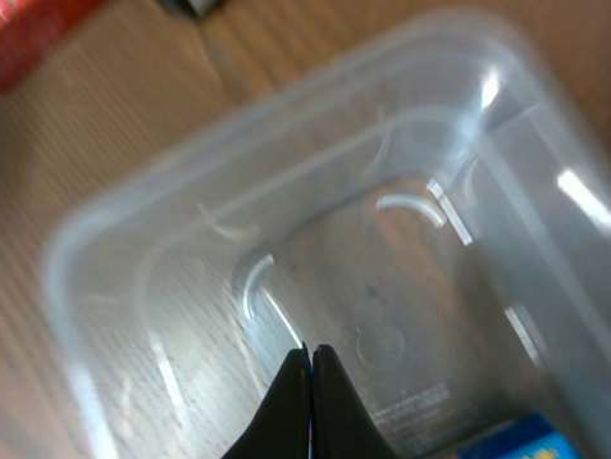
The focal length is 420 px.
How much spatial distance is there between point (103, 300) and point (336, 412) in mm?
183

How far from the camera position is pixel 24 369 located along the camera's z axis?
0.216 m

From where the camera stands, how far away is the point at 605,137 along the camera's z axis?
176mm

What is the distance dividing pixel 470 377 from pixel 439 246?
0.057 m

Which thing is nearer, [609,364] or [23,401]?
[609,364]

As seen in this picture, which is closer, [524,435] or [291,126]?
[524,435]

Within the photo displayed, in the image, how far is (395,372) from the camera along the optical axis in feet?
0.595

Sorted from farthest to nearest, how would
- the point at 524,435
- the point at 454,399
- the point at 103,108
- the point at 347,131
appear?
the point at 103,108, the point at 347,131, the point at 454,399, the point at 524,435

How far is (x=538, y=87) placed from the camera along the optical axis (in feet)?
0.602

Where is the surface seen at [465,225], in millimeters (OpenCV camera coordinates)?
(71, -2, 183)

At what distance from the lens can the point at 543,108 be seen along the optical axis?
182 mm

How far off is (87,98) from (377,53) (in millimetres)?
157

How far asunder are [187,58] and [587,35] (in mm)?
192

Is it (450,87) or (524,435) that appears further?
(450,87)

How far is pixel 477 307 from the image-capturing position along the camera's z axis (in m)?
0.178

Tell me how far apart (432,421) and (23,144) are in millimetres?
254

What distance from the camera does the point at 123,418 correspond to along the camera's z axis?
203mm

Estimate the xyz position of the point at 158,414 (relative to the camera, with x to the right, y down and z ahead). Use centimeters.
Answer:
(-7.1, 8.9, 20.0)

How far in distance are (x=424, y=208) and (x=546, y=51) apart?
0.090 m

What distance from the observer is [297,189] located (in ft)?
0.653

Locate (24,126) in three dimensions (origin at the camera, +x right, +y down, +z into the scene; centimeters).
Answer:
(-15.8, -5.8, 23.3)

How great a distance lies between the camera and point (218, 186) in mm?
207

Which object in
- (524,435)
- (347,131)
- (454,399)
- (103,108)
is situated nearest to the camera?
(524,435)
